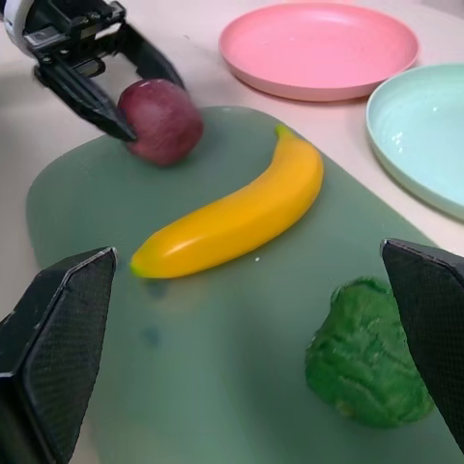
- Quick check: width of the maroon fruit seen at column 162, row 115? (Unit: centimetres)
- 4.5 centimetres.
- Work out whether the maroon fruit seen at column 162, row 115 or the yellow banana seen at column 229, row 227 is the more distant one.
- The maroon fruit.
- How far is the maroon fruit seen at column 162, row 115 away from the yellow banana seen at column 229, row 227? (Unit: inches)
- 3.6 inches.
